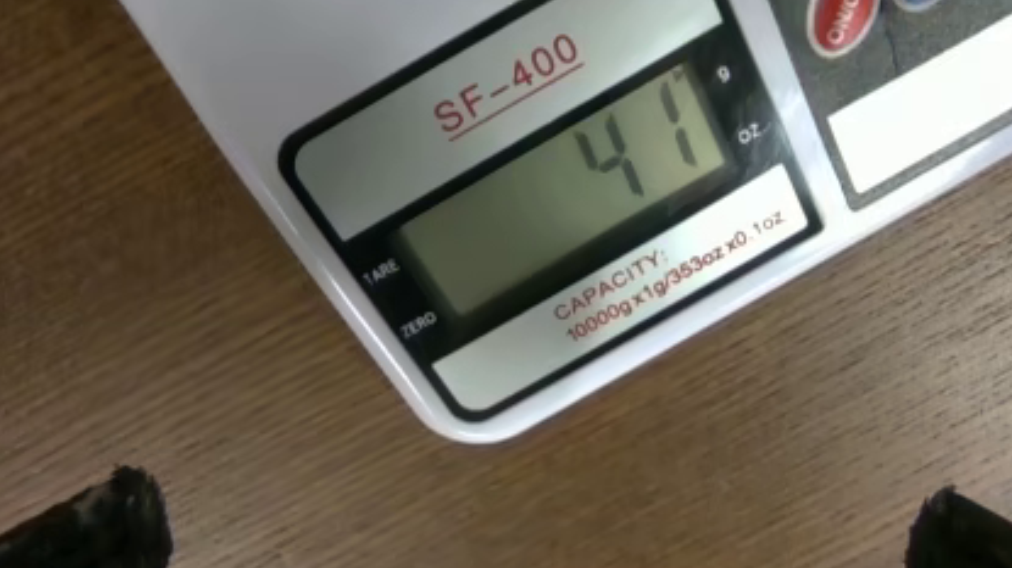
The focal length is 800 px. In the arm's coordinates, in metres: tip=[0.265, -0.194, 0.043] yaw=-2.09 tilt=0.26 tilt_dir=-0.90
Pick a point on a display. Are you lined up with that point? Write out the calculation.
Display: at (640, 149)
Going straight down, the gripper lands at: (524, 404)
Gap right in the image ≈ 0.017 m
Gap up in the image ≈ 0.042 m
Image right, in the arm's axes = (cos(yaw), sin(yaw)) = (cos(-2.09), sin(-2.09)) = (-0.496, -0.868)
Image up, in the arm's axes = (-sin(yaw), cos(yaw)) = (0.868, -0.496)
Move = gap right · image right + gap up · image up = 0.017 · (-0.496, -0.868) + 0.042 · (0.868, -0.496) = (0.028, -0.036) m
New position = tip + move = (0.265, -0.194) + (0.028, -0.036) = (0.293, -0.230) m
Length of the move = √(0.028² + (-0.036)²) = 0.046 m
Lined up (within 0.02 m)? 0.046 ≥ 0.02, so no
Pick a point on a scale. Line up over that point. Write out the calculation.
Scale: at (591, 52)
Going straight down, the gripper lands at: (524, 404)
Gap right in the image ≈ 0.009 m
Gap up in the image ≈ 0.056 m
Image right, in the arm's axes = (cos(yaw), sin(yaw)) = (cos(-2.09), sin(-2.09)) = (-0.496, -0.868)
Image up, in the arm's axes = (-sin(yaw), cos(yaw)) = (0.868, -0.496)
Move = gap right · image right + gap up · image up = 0.009 · (-0.496, -0.868) + 0.056 · (0.868, -0.496) = (0.044, -0.036) m
New position = tip + move = (0.265, -0.194) + (0.044, -0.036) = (0.309, -0.230) m
Length of the move = √(0.044² + (-0.036)²) = 0.057 m
Lined up already (within 0.02 m)? 0.057 ≥ 0.02, so no
